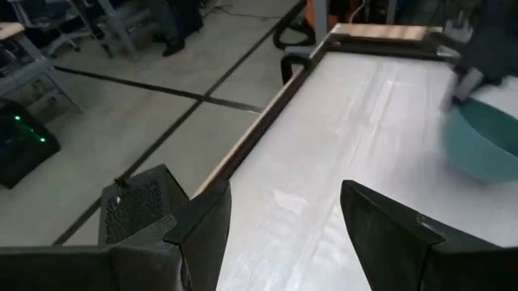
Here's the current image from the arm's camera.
Which direction, left or right, aligns the end effector with the blue bowl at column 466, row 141? Right.
What is the remaining forward travel for the fingers to reach the blue bowl? Roughly 241 mm.
